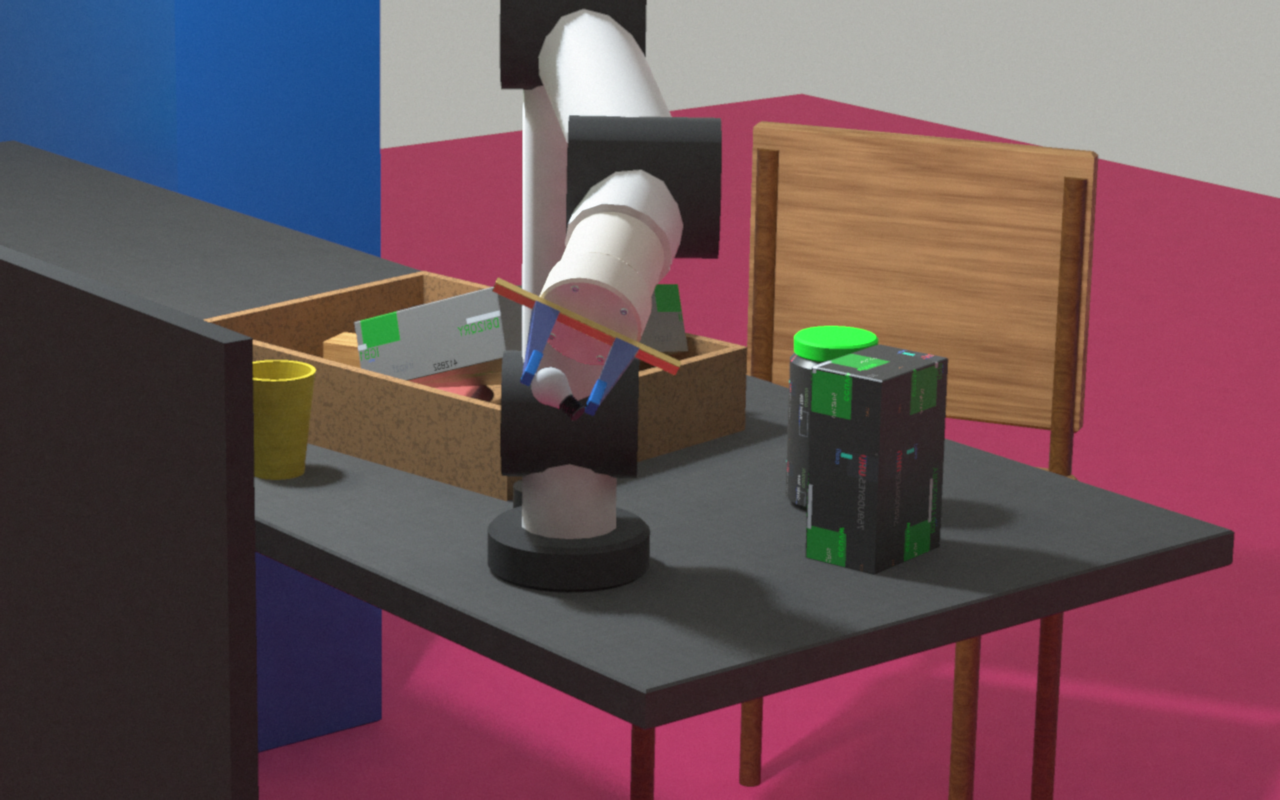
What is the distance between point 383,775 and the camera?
13.594 feet

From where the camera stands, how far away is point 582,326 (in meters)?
2.056

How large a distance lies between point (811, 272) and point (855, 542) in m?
1.494

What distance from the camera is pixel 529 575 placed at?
241.4 cm

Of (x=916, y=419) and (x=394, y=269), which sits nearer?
(x=916, y=419)

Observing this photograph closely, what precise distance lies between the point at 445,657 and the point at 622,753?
43.2 cm

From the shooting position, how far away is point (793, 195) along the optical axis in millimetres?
3926

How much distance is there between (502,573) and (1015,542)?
416mm

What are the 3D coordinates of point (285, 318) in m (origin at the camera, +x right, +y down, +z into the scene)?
(-0.321, -0.074, 2.946)

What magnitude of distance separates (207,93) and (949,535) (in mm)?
1642

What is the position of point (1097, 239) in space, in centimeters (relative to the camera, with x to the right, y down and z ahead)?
(102.3, -35.9, 727.3)

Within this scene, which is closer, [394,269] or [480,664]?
[394,269]

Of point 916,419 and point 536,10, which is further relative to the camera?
point 916,419

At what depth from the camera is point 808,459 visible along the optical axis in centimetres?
260.2

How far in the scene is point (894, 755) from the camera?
13.920 feet

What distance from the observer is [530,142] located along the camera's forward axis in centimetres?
231.6

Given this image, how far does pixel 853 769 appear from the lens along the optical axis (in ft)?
13.757
